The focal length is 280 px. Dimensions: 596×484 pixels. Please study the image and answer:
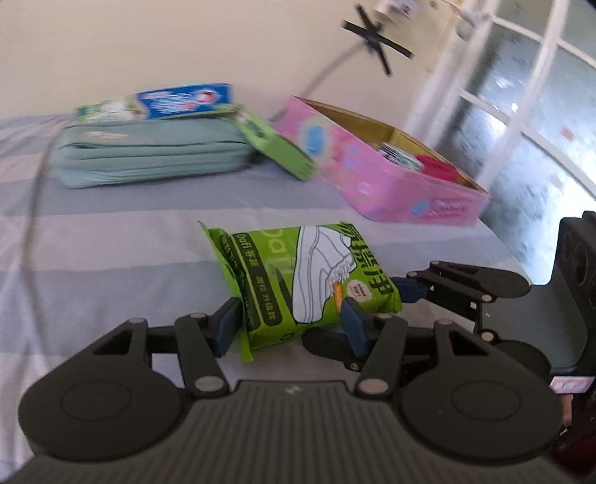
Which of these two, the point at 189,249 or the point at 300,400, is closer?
the point at 300,400

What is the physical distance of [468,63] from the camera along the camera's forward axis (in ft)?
1.717

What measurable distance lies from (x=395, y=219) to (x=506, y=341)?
22.6 cm

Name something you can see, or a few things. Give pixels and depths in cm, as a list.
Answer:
- green packet (306, 276): 16.0 cm
- teal pouch (149, 156): 22.1 cm
- green box (276, 145): 27.6 cm
- striped bed sheet (93, 242): 15.7 cm
- blue toothpaste box (179, 101): 27.5 cm
- open pink box (391, 186): 28.2 cm

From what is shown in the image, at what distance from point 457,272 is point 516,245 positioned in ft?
1.661

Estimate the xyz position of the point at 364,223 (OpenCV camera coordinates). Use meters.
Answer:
(0.080, -0.019, 0.298)

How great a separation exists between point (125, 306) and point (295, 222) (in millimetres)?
165

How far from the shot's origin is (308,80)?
0.490m

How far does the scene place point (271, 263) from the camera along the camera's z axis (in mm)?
158

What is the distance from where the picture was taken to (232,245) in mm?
158

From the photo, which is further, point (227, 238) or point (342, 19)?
point (342, 19)

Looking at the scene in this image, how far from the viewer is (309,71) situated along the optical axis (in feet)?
1.560

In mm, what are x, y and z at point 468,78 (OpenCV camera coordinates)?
(482, -441, 545)

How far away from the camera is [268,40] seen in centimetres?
39.8

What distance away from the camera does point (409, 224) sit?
0.339 meters

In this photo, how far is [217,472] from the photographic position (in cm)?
3.4

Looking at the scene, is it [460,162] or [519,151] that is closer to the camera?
[519,151]

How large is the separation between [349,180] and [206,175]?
16.8cm
